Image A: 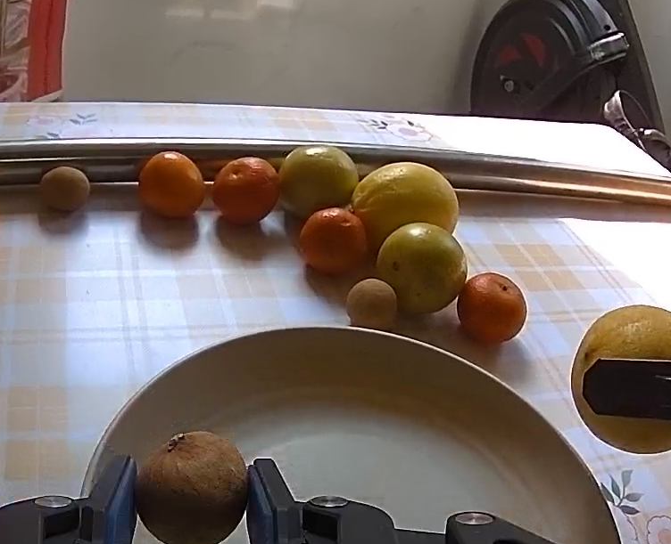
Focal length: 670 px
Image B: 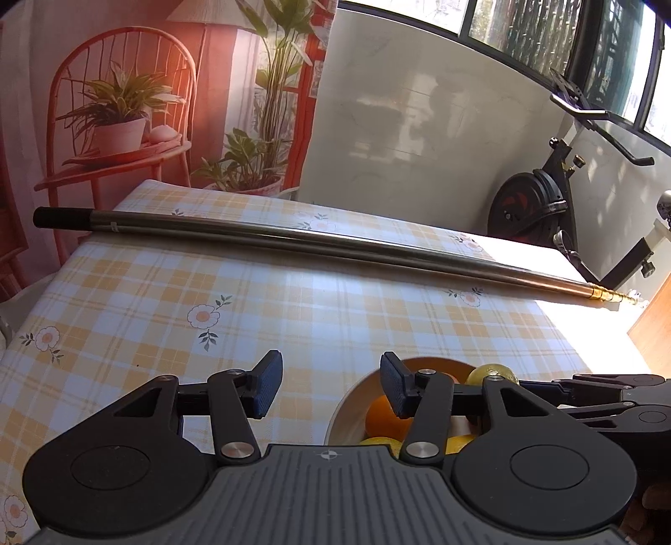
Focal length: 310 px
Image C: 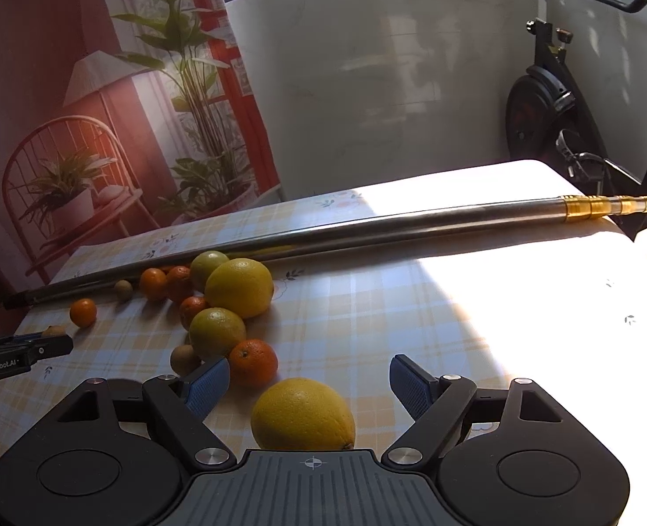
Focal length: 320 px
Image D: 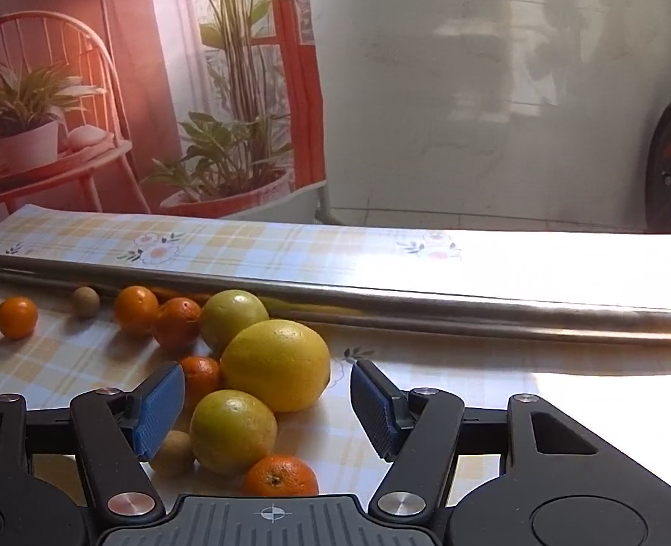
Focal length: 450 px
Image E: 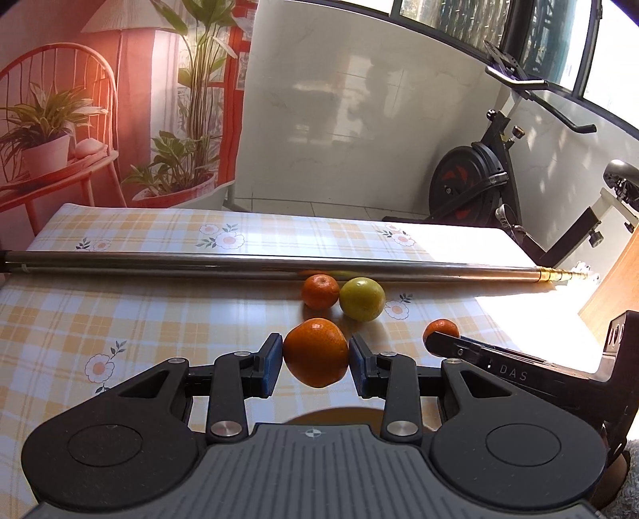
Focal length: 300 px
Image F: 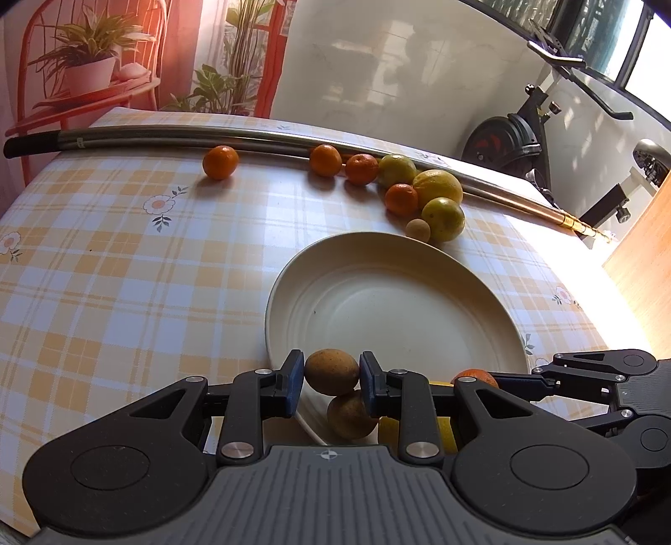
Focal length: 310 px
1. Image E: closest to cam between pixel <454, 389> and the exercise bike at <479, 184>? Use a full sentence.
Looking at pixel <454, 389> and the exercise bike at <479, 184>, what sits nearer the lens is pixel <454, 389>.
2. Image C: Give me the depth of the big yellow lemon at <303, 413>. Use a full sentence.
Relative to the camera, the big yellow lemon at <303, 413> sits at a depth of 158mm.
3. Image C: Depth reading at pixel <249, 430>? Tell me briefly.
The image puts pixel <249, 430> at a depth of 210mm.
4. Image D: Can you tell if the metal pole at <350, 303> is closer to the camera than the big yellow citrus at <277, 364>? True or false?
false
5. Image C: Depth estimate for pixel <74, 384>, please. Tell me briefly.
Pixel <74, 384> has a depth from the camera of 272mm.
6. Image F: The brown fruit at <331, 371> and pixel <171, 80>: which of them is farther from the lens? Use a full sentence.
Measured from the camera, the farther of the brown fruit at <331, 371> and pixel <171, 80> is pixel <171, 80>.
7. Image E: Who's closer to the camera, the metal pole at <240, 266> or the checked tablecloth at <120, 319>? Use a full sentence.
Comparing the metal pole at <240, 266> with the checked tablecloth at <120, 319>, the nearer to the camera is the checked tablecloth.
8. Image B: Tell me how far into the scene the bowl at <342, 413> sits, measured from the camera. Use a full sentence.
In camera coordinates, the bowl at <342, 413> has a depth of 207mm.
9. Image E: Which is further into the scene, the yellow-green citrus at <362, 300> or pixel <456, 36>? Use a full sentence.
In terms of distance to the camera, between the yellow-green citrus at <362, 300> and pixel <456, 36> the larger belongs to pixel <456, 36>.
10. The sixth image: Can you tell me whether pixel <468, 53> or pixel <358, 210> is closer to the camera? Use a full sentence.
Comparing pixel <468, 53> with pixel <358, 210>, the nearer to the camera is pixel <358, 210>.
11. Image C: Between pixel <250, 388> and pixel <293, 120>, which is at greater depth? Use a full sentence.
Of pixel <250, 388> and pixel <293, 120>, the one farther from the camera is pixel <293, 120>.
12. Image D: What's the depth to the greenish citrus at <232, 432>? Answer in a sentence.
The distance from the camera to the greenish citrus at <232, 432> comes out to 218mm.
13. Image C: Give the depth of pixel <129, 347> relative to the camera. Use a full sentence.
From where the picture was taken, pixel <129, 347> is about 303mm away.
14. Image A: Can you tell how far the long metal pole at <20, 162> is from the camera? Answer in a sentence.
The distance from the camera to the long metal pole at <20, 162> comes out to 361mm.
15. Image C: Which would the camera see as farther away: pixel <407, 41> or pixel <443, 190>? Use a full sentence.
From the camera's viewpoint, the farther of pixel <407, 41> and pixel <443, 190> is pixel <407, 41>.
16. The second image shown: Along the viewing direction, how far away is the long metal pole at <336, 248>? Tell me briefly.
The long metal pole at <336, 248> sits 380mm from the camera.
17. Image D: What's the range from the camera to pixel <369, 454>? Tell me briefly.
The distance from the camera to pixel <369, 454> is 247mm.
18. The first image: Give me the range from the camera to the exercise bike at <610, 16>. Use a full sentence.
Along the camera's viewing axis, the exercise bike at <610, 16> is 1183mm out.
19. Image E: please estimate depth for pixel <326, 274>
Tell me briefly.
The camera is separated from pixel <326, 274> by 319mm.
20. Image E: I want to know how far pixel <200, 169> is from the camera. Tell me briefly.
Looking through the camera, pixel <200, 169> is about 960mm away.
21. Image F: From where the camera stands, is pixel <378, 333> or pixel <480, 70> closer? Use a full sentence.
Of pixel <378, 333> and pixel <480, 70>, the lower depth value goes to pixel <378, 333>.
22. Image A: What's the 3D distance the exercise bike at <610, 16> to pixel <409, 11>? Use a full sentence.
A string stretched from the exercise bike at <610, 16> to pixel <409, 11> would measure 543mm.
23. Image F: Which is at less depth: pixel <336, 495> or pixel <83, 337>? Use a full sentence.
Comparing pixel <336, 495> with pixel <83, 337>, the nearer to the camera is pixel <336, 495>.
